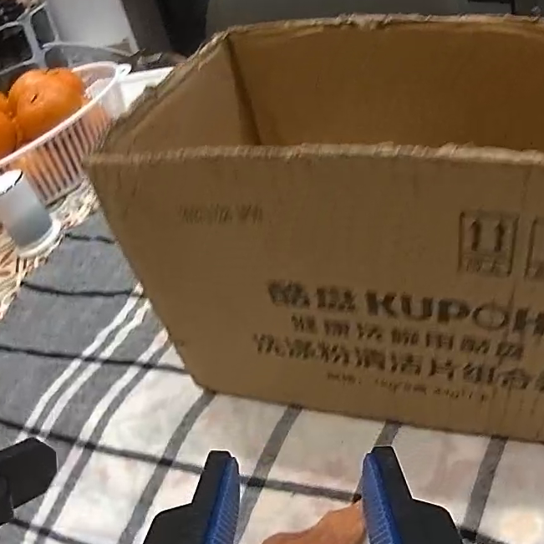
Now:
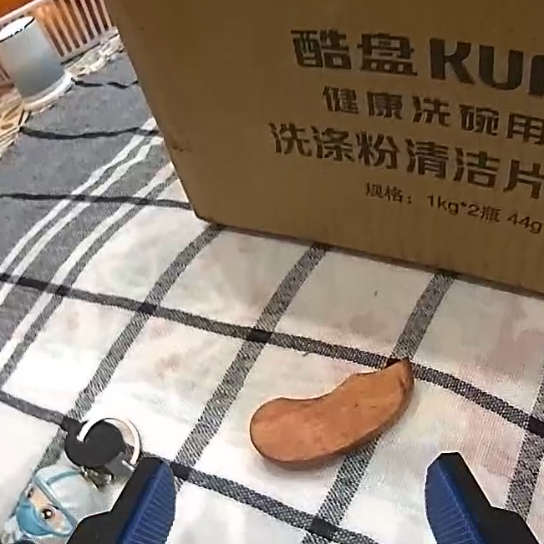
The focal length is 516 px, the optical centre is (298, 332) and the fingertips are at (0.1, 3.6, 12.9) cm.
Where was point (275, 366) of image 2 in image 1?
[271, 505]
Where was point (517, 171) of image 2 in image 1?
[436, 364]
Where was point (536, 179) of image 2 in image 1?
[449, 368]
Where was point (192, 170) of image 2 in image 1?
[192, 356]
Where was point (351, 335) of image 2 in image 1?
[325, 477]
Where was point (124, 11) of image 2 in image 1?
[130, 249]
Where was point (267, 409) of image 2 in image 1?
[270, 542]
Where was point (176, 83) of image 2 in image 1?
[177, 303]
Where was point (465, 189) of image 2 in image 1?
[399, 375]
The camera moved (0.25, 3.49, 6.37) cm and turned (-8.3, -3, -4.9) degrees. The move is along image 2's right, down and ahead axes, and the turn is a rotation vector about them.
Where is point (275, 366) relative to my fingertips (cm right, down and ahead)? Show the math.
Same point in image 1: (271, 505)
Lens distortion: too large to triangulate
Estimated depth ≈ 18.2 cm
Right of the camera = (x − centre x) × depth / focal length = (275 − 298) × 18.2 / 516 = -0.8 cm
Down from the camera = (y − centre y) × depth / focal length = (366 − 332) × 18.2 / 516 = 1.2 cm
Offset = (right, down, depth) − fingertips = (-0.8, 1.2, 18.2) − (0.1, 3.6, 12.9) = (-0.9, -2.4, 5.3) cm
Between the fingers? no
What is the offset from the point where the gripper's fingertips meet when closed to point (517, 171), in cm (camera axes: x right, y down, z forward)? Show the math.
Same point in image 1: (436, 364)
Lens distortion: too large to triangulate
Estimated depth ≈ 13.1 cm
Right of the camera ≈ 6.2 cm
Down from the camera ≈ -4.5 cm
Offset = (right, down, depth) − fingertips = (6.2, -4.5, 13.1) − (0.1, 3.6, 12.9) = (6.1, -8.1, 0.2) cm
Between the fingers? no
